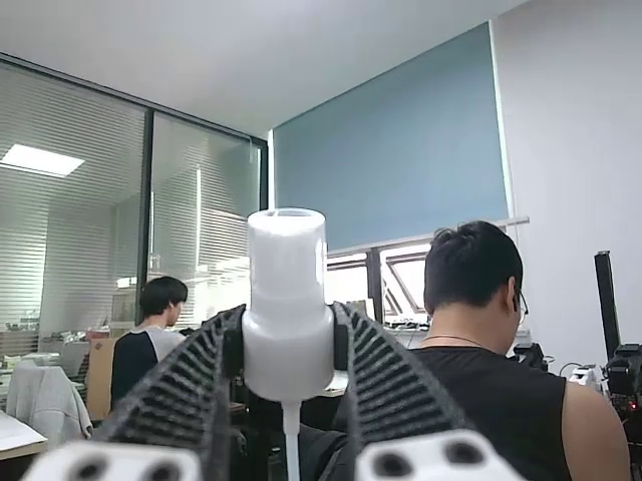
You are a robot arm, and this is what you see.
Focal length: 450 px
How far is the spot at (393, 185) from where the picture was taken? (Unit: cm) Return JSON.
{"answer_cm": 266.5}
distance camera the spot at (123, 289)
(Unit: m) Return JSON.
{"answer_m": 2.739}
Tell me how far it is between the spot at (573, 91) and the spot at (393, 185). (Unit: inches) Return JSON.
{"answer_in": 39.1}
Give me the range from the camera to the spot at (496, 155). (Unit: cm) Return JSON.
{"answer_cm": 227.7}
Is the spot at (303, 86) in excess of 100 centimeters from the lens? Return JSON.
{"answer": true}
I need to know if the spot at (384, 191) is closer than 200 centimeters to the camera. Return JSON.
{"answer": false}
